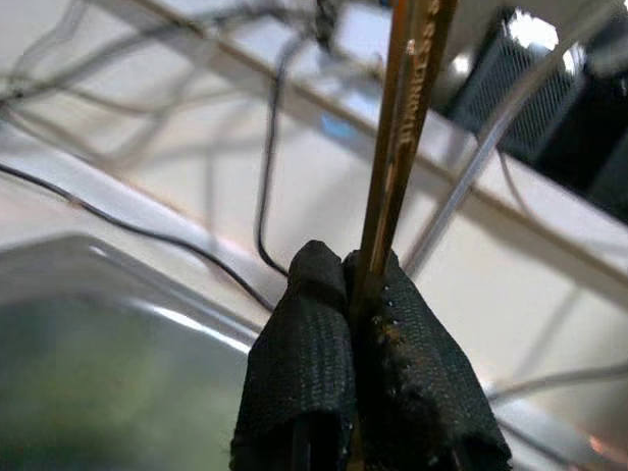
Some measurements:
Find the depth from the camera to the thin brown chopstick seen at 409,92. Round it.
I'd estimate 6 centimetres.
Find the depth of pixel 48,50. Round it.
I'd estimate 38 centimetres.
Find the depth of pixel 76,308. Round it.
I'd estimate 28 centimetres.
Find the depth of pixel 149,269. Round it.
I'd estimate 35 centimetres.
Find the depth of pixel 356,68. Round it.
I'd estimate 35 centimetres.
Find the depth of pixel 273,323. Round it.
I'd estimate 7 centimetres.
